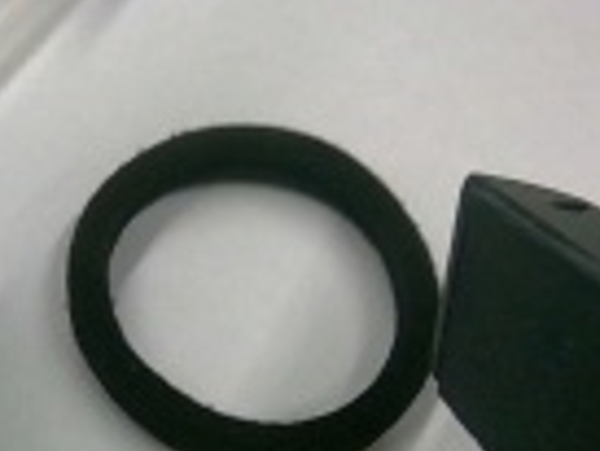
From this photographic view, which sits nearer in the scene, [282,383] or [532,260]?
[532,260]

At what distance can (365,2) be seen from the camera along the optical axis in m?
0.15

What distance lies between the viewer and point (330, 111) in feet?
0.47

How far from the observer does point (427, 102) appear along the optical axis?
0.478 ft

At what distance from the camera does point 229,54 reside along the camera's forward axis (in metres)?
0.14

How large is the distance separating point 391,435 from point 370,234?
0.03 m

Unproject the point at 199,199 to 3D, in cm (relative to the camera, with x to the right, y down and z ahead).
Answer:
(-1.4, -0.4, 13.0)

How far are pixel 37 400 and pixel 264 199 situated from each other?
0.137 ft

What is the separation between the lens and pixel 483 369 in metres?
0.09

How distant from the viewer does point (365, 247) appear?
5.15 inches

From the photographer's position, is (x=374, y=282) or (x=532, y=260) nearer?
(x=532, y=260)

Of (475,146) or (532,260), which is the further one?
(475,146)

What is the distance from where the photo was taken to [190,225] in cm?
12.8

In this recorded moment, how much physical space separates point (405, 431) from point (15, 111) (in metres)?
0.07

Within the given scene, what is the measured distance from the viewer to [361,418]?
0.12 m

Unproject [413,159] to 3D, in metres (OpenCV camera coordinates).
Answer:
(0.015, -0.009, 0.140)

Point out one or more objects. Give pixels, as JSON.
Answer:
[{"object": "black ring", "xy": [251, 295]}]
